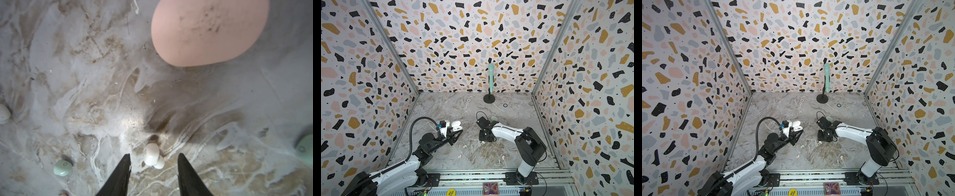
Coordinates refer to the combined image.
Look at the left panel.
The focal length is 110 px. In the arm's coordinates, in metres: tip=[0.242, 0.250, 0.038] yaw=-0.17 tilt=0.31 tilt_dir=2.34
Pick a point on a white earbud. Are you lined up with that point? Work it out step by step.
White earbud: at (151, 155)
Where the gripper would land: (157, 143)
Gap right in the image ~ -0.005 m
Gap up in the image ~ -0.009 m
Image right, in the arm's axes = (cos(yaw), sin(yaw)) = (cos(-0.17), sin(-0.17)) = (0.986, -0.169)
Image up, in the arm's axes = (-sin(yaw), cos(yaw)) = (0.169, 0.986)
Move = gap right * image right + gap up * image up = -0.005 * (0.986, -0.169) + (-0.009) * (0.169, 0.986) = (-0.006, -0.008) m
Target = tip + move = (0.242, 0.250) + (-0.006, -0.008) = (0.236, 0.242) m
Distance to move = sqrt((-0.006)**2 + (-0.008)**2) = 0.010 m
Lined up (within 0.02 m)? 0.010 < 0.02, so yes
